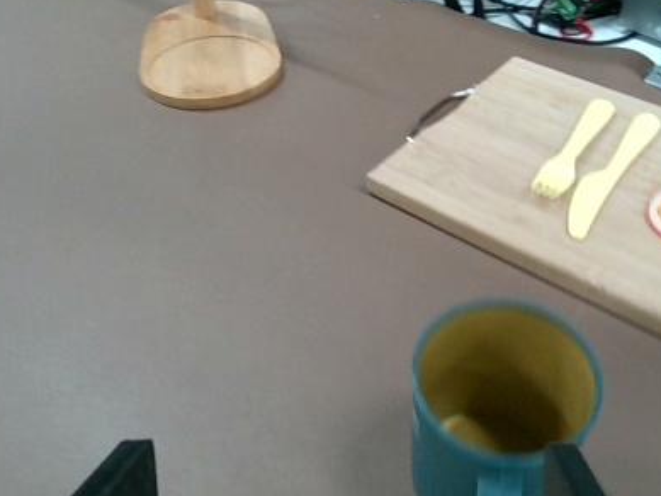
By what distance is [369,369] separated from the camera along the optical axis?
40.0 cm

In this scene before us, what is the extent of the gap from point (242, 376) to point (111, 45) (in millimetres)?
468

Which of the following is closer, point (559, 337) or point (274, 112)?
point (559, 337)

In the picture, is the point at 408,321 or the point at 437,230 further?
the point at 437,230

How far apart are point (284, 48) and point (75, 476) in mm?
479

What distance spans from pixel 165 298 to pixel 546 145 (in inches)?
12.50

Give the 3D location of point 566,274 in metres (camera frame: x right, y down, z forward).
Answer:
(0.158, 0.018, 0.428)

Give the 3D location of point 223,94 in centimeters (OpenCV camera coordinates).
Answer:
(-9.8, -14.3, 61.8)

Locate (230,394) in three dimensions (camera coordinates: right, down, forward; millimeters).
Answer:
(-58, 86, 393)

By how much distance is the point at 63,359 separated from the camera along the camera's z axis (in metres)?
0.420

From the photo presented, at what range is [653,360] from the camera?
1.277ft

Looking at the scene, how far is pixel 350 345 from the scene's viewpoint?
1.357ft

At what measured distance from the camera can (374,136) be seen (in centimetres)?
57.3

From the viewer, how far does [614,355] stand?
0.394m

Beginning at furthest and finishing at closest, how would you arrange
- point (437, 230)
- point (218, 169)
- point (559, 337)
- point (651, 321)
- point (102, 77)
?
1. point (102, 77)
2. point (218, 169)
3. point (437, 230)
4. point (651, 321)
5. point (559, 337)

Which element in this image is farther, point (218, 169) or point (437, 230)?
point (218, 169)

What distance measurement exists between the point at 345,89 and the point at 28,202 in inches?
11.53

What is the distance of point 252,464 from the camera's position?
0.361 meters

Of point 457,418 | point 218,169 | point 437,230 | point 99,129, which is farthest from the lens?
point 99,129

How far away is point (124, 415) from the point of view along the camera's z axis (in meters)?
0.389

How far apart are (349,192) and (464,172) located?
0.301 ft

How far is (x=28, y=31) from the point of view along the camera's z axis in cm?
75.4
